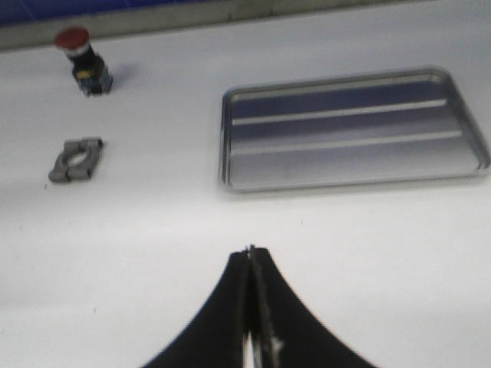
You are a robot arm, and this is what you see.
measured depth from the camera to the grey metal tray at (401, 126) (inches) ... 14.3
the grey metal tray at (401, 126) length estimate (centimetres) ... 23.5
